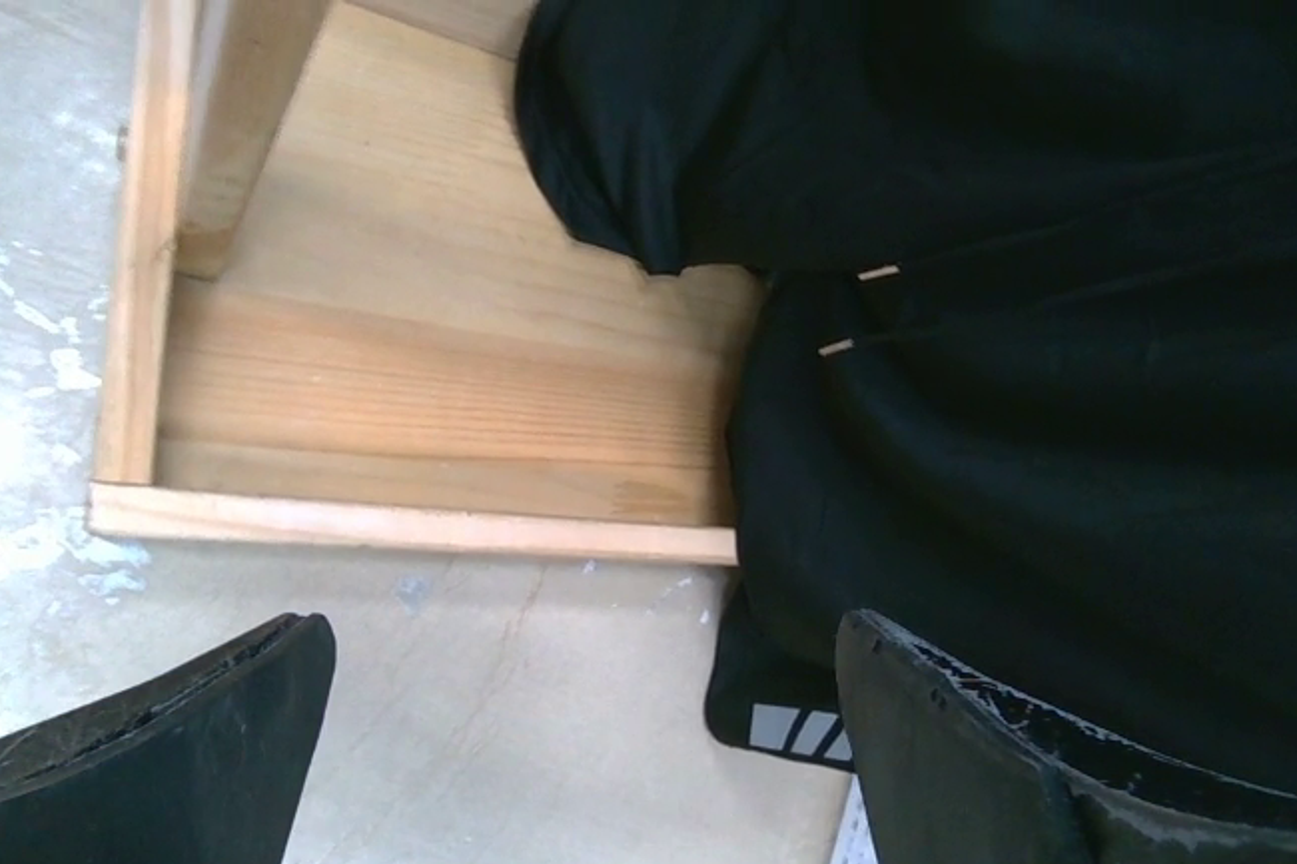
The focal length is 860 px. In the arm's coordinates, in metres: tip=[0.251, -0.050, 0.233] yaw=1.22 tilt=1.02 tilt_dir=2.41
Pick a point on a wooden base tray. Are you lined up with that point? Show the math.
Wooden base tray: at (428, 384)
Spot straight below the gripper: (306, 589)
Offset right in the image ≈ 0.046 m
Offset up in the image ≈ 0.086 m
Image right, in the arm's axes = (cos(yaw), sin(yaw)) = (cos(1.22), sin(1.22)) = (0.344, 0.939)
Image up, in the arm's axes = (-sin(yaw), cos(yaw)) = (-0.939, 0.344)
Move = offset right × image right + offset up × image up = 0.046 × (0.344, 0.939) + 0.086 × (-0.939, 0.344) = (-0.065, 0.073) m
Goal = tip + move = (0.251, -0.050) + (-0.065, 0.073) = (0.186, 0.023) m
Length of the move = √((-0.065)² + 0.073²) = 0.098 m
Lined up (within 0.02 m)? 0.098 ≥ 0.02, so no
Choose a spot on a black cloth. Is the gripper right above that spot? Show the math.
Black cloth: at (1108, 467)
Spot straight below the gripper: (306, 589)
Offset right in the image ≈ 0.170 m
Offset up in the image ≈ 0.039 m
Image right, in the arm's axes = (cos(yaw), sin(yaw)) = (cos(1.22), sin(1.22)) = (0.344, 0.939)
Image up, in the arm's axes = (-sin(yaw), cos(yaw)) = (-0.939, 0.344)
Move = offset right × image right + offset up × image up = 0.170 × (0.344, 0.939) + 0.039 × (-0.939, 0.344) = (0.022, 0.173) m
Goal = tip + move = (0.251, -0.050) + (0.022, 0.173) = (0.273, 0.123) m
Length of the move = √(0.022² + 0.173²) = 0.174 m
Lined up (within 0.02 m)? 0.174 ≥ 0.02, so no
